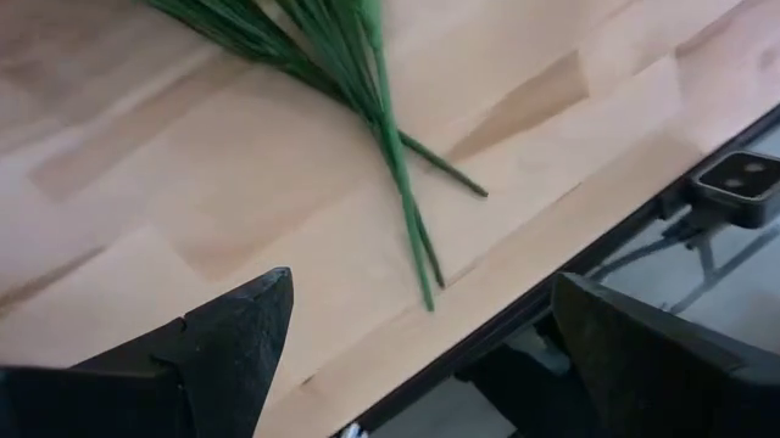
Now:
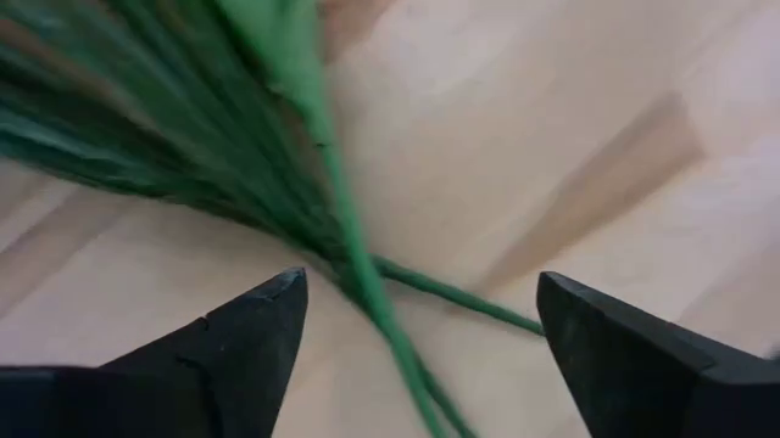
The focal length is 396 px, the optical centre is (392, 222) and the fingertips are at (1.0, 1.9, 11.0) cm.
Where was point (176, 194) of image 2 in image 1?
[290, 63]
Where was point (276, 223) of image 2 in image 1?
[349, 89]
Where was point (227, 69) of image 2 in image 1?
out of view
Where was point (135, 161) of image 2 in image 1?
[272, 37]
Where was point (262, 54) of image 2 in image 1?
out of view
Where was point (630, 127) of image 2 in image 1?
[547, 70]
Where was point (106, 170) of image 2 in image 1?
[251, 43]
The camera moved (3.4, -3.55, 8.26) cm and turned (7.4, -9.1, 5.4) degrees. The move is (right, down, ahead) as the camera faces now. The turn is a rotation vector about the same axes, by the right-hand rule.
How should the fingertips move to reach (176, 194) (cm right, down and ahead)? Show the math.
In image 1: (290, 63)
Lens distortion: small
Without the rotation = (290, 63) rotated by (-7.4, 9.1, -5.4) degrees = (347, 130)
Disparity in x = 347 - 176 = 171 px
Pixels from centre = 347 - 392 = -45 px
Depth = (focal length * move right - pixels from centre * move ahead) / disparity = (396 * 3.4 - (-45) * 8.26) / 171 = (1346.4 - (-371.7)) / 171 = 1718.1 / 171 = 10.0 cm
Right of the camera = (x - centre x) * depth / focal length = (176 - 392) * 10.0 / 396 = -5.5 cm
Down from the camera = (y - centre y) * depth / focal length = (194 - 222) * 10.0 / 396 = -0.7 cm
From the fingertips = (right, down, depth) - fingertips = (-5.5, -0.7, 10.0) - (1.0, 1.9, 11.0) = (-6.5, -2.6, -1.0) cm
Between the fingers? no
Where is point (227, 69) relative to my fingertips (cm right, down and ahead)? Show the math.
In image 1: out of view, so can't triangulate
Depth by eye ~ 10.0 cm
Right of the camera = (x - centre x) * depth / focal length = (227 - 392) * 10.0 / 396 = -4.2 cm
Down from the camera = (y - centre y) * depth / focal length = (69 - 222) * 10.0 / 396 = -3.9 cm
From the fingertips = (right, down, depth) - fingertips = (-4.2, -3.9, 10.0) - (1.0, 1.9, 11.0) = (-5.2, -5.8, -1.0) cm
Between the fingers? no
